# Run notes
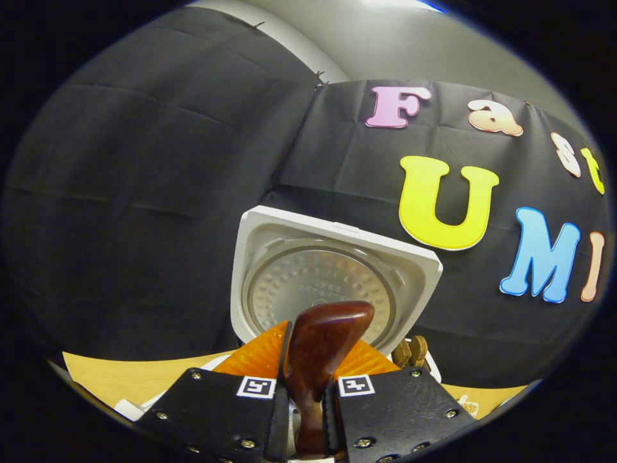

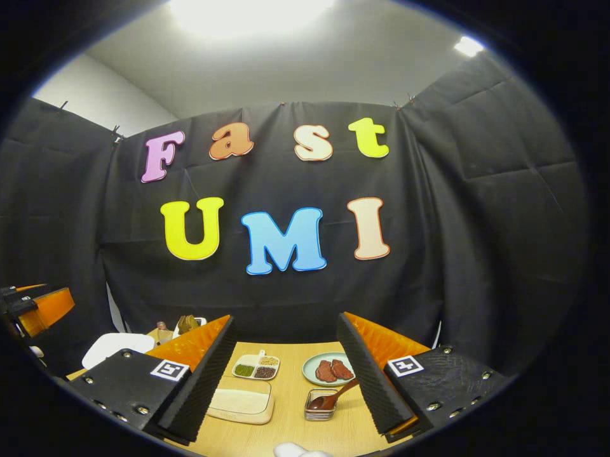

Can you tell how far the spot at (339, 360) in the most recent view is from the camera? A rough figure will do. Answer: That's 22 in.
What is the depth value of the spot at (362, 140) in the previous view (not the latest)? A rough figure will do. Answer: Looks like 29 in.
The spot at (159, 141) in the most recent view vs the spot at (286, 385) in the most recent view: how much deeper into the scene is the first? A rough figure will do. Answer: Approximately 16 in.
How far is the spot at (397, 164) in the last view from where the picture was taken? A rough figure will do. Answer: Estimated at 37 in.
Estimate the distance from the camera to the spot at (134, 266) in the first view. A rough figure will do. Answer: The depth is 27 in.
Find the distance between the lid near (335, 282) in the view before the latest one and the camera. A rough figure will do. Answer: Around 8 in.
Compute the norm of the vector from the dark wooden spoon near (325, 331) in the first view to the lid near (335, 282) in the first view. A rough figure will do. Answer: About 6 in, straight-line.
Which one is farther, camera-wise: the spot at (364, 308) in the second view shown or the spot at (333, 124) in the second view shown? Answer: The spot at (333, 124) in the second view shown is the more distant one.
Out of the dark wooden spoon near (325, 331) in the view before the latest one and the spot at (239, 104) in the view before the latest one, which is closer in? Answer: The dark wooden spoon near (325, 331) in the view before the latest one is in front.
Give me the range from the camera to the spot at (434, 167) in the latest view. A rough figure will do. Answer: Its depth is about 34 in.
